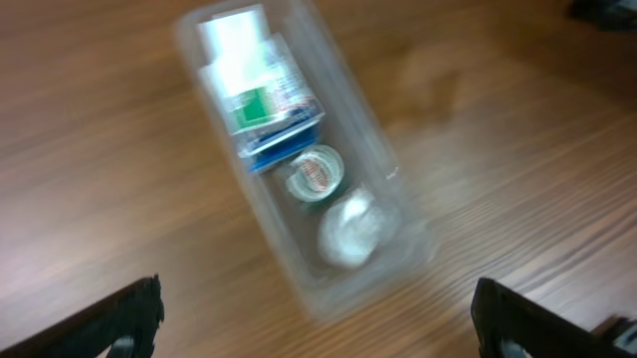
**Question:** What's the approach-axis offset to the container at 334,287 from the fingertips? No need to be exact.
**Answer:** About 8in.

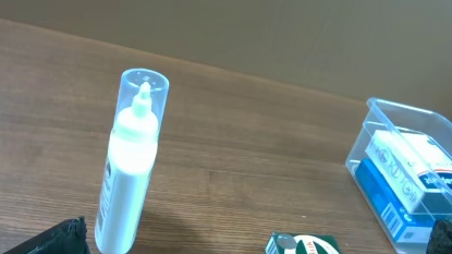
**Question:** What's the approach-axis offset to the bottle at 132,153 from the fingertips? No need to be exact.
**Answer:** About 4in.

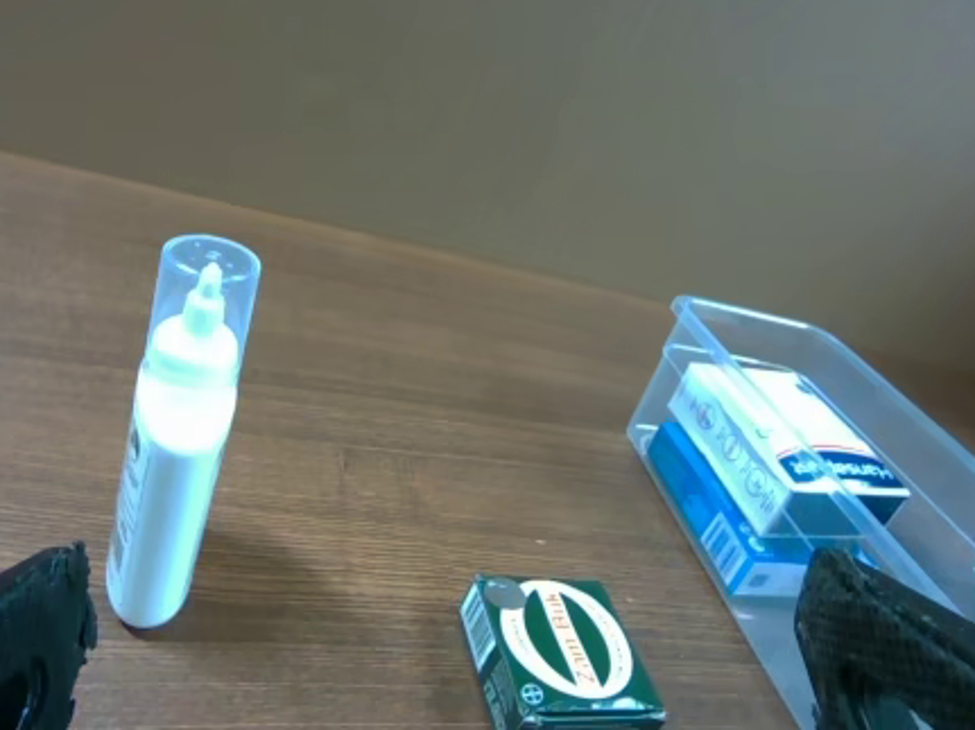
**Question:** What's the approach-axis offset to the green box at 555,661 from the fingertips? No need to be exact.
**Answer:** About 5in.

